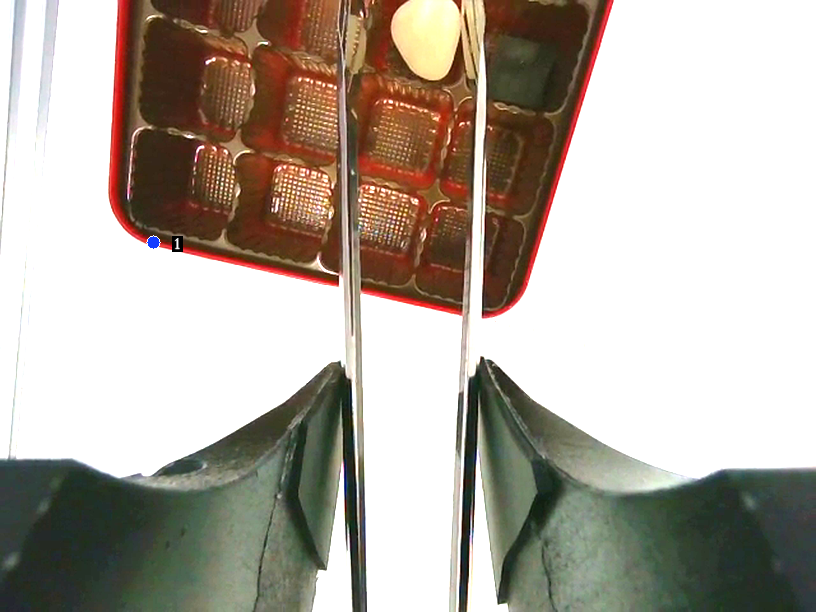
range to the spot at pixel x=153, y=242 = 21.4 cm
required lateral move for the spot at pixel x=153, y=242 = left
